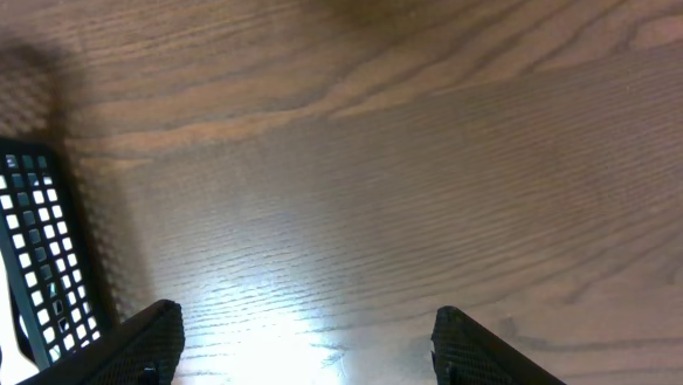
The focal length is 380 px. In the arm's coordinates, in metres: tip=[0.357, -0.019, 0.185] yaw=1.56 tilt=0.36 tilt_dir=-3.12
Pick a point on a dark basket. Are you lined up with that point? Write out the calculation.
Dark basket: at (13, 166)
Where the gripper would land: (309, 222)
Offset right in the picture ≈ -0.187 m
Offset up in the picture ≈ 0.042 m
Picture right, in the arm's axes = (cos(yaw), sin(yaw)) = (cos(1.56), sin(1.56)) = (0.011, 1.000)
Picture up, in the arm's axes = (-sin(yaw), cos(yaw)) = (-1.000, 0.011)
Move = offset right · picture right + offset up · picture up = -0.187 · (0.011, 1.000) + 0.042 · (-1.000, 0.011) = (-0.044, -0.187) m
New position = tip + move = (0.357, -0.019) + (-0.044, -0.187) = (0.313, -0.206) m
Length of the move = √((-0.044)² + (-0.187)²) = 0.192 m
Lined up (within 0.02 m)? 0.192 ≥ 0.02, so no
